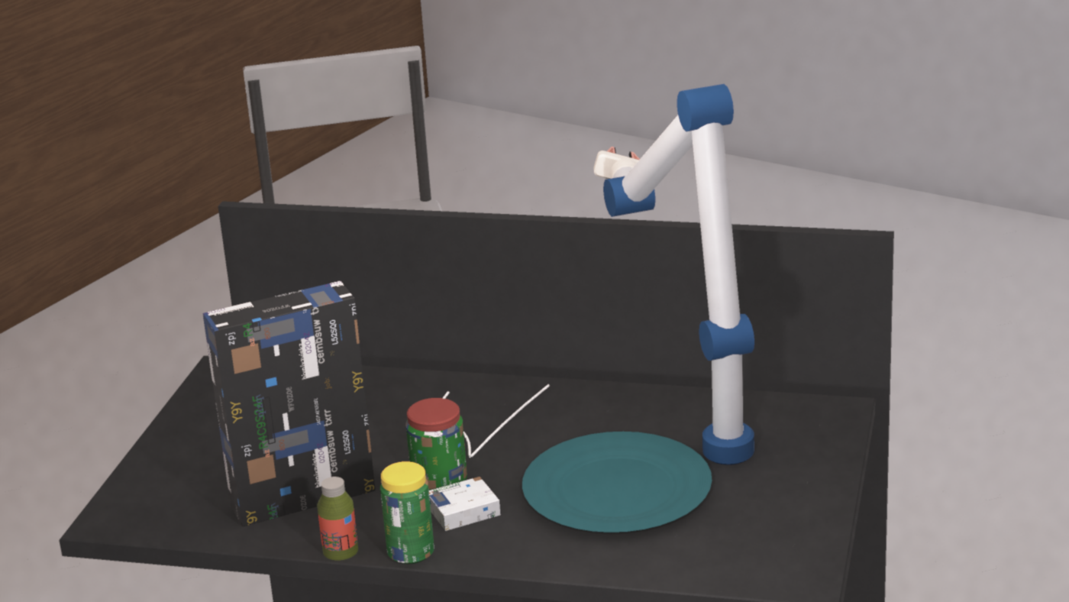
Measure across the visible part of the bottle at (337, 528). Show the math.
Physical span ≈ 11.5 cm
Edge pixels: (331, 477), (342, 559)
Span in pixels = √((342 − 331)² + (559 − 477)²) = 83 px
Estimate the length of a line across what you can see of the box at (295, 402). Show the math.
Physical span ≈ 20.3 cm
Edge pixels: (218, 414), (364, 393)
Span in pixels = √((364 − 218)² + (414 − 393)²) = 148 px
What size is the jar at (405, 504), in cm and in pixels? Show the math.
Physical span ≈ 13.5 cm
Edge pixels: (401, 462), (412, 563)
Span in pixels = √((412 − 401)² + (563 − 462)²) = 102 px
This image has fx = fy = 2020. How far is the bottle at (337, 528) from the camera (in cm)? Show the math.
Depth = focal length × physical span / span in pixels = 2020 × 11.5 / 83 = 279.9 cm
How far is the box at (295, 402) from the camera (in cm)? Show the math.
Depth = focal length × physical span / span in pixels = 2020 × 20.3 / 148 = 277.1 cm
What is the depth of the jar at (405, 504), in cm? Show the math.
Depth = focal length × physical span / span in pixels = 2020 × 13.5 / 102 = 267.4 cm
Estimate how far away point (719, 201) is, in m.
2.731
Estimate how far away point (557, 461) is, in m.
2.870
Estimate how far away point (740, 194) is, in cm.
601.4
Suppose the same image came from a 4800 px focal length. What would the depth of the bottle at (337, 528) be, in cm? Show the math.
Depth = focal length × physical span / span in pixels = 4800 × 11.5 / 83 = 665.1 cm
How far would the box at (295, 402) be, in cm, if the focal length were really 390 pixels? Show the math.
Depth = focal length × physical span / span in pixels = 390 × 20.3 / 148 = 53.5 cm
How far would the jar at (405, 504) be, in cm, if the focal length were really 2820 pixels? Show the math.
Depth = focal length × physical span / span in pixels = 2820 × 13.5 / 102 = 373.2 cm
